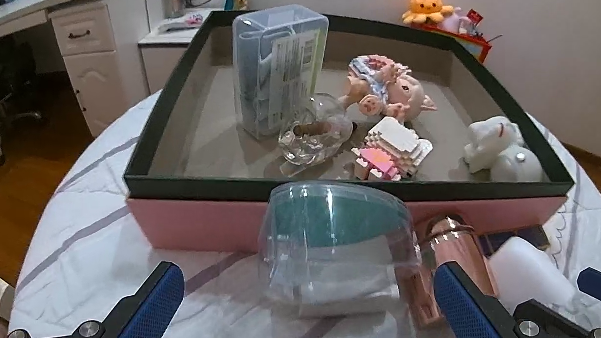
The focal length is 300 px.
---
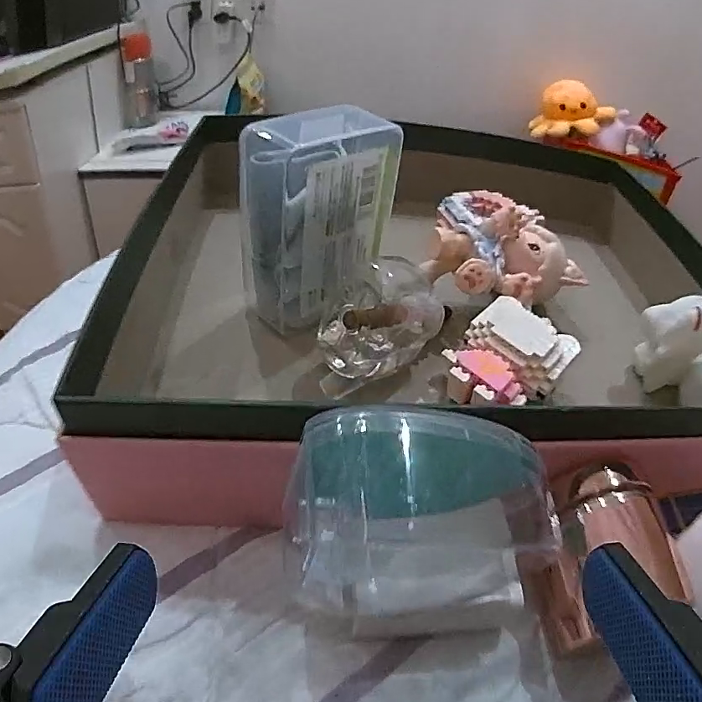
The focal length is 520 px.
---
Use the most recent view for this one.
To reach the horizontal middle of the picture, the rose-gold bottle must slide left.
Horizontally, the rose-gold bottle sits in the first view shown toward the right.
